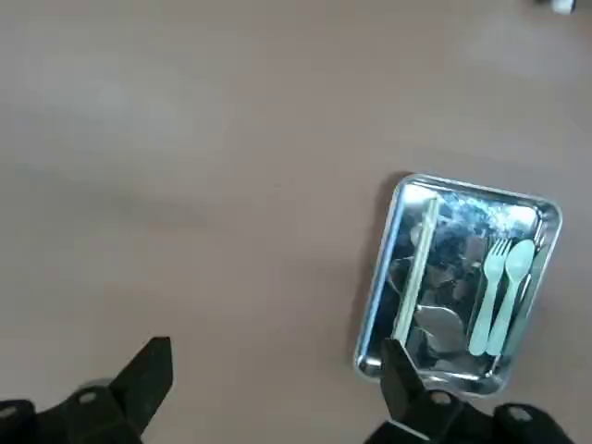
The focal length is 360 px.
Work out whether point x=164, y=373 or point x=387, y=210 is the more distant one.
point x=387, y=210
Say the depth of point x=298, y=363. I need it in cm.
48.1
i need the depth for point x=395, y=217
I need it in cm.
44.3
